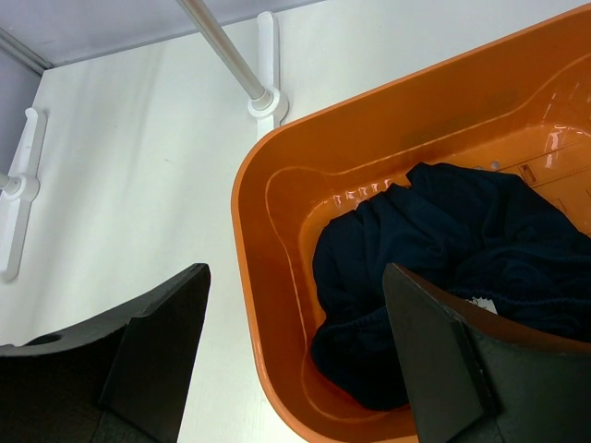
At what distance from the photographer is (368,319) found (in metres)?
0.316

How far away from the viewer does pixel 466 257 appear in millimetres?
333

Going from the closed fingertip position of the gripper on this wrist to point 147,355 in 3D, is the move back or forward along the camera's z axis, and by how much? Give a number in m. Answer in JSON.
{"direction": "back", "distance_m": 0.059}

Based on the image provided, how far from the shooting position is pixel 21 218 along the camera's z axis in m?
0.661

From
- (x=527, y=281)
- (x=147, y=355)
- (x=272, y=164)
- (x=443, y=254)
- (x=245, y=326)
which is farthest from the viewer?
(x=245, y=326)

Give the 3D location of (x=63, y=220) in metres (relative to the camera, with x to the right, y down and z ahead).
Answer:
(-0.420, -0.010, 0.638)

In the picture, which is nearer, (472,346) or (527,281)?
(472,346)

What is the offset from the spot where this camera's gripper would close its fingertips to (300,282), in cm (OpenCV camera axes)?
(0.3, 4.6, 26.1)

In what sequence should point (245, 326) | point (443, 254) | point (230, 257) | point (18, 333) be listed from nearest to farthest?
point (443, 254) < point (245, 326) < point (230, 257) < point (18, 333)

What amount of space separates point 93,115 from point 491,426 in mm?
814

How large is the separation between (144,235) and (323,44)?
0.413m

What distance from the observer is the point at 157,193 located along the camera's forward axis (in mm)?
583

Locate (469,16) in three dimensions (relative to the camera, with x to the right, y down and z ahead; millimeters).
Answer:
(239, -294, 501)

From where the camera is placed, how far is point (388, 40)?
1.747 ft

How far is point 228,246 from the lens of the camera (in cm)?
50.8

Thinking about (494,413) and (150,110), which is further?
(150,110)

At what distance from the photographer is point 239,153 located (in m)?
0.555

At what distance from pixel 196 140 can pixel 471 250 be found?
44.9 centimetres

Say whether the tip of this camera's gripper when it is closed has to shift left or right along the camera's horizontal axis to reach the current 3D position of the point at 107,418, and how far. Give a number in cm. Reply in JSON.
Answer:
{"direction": "left", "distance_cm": 3.7}

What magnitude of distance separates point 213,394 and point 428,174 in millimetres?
363

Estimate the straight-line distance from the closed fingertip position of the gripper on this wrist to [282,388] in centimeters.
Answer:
16.2

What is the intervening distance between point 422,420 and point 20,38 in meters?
1.027

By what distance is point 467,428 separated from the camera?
0.078 m

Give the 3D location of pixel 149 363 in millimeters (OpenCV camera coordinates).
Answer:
(-38, 35, 91)

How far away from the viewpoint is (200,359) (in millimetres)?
468

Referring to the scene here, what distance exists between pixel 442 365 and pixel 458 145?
1.223ft

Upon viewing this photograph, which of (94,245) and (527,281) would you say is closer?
(527,281)
